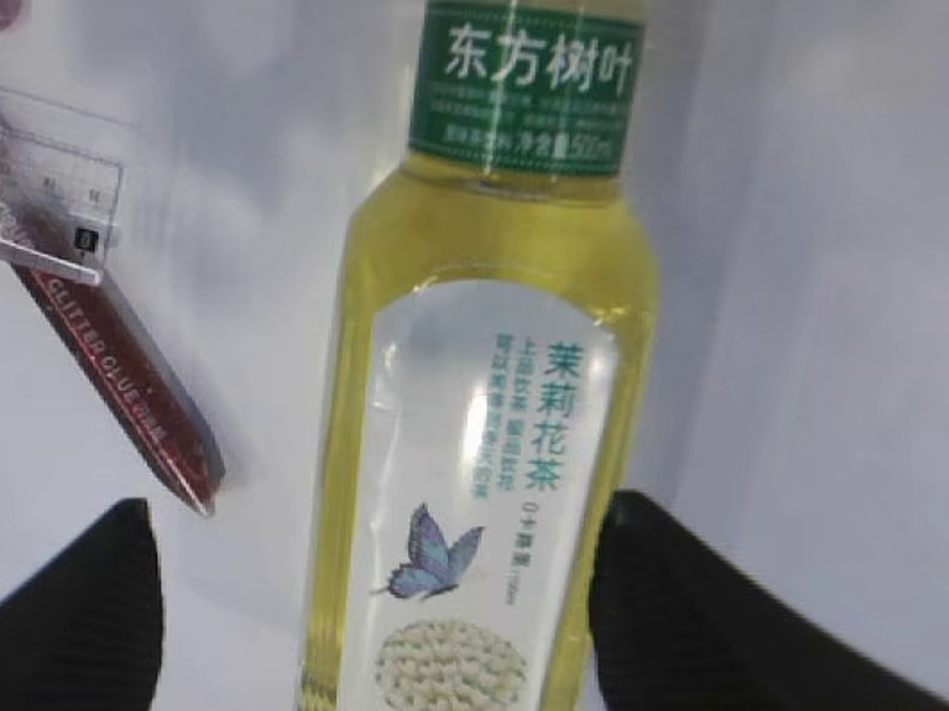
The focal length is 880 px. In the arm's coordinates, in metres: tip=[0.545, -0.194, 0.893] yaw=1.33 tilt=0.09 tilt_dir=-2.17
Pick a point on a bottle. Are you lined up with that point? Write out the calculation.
Bottle: at (493, 405)
Going straight down, the gripper lands at: (386, 395)
Offset right in the picture ≈ 0.019 m
Offset up in the picture ≈ -0.001 m
Picture right, in the arm's axes = (cos(yaw), sin(yaw)) = (cos(1.33), sin(1.33)) = (0.238, 0.971)
Picture up, in the arm's axes = (-sin(yaw), cos(yaw)) = (-0.971, 0.238)
Move = offset right × picture right + offset up × picture up = 0.019 × (0.238, 0.971) + (-0.001) × (-0.971, 0.238) = (0.005, 0.018) m
Target = tip + move = (0.545, -0.194) + (0.005, 0.018) = (0.550, -0.176) m
Distance to move = √(0.005² + 0.018²) = 0.019 m
Lined up (within 0.02 m)? 0.019 < 0.02, so yes
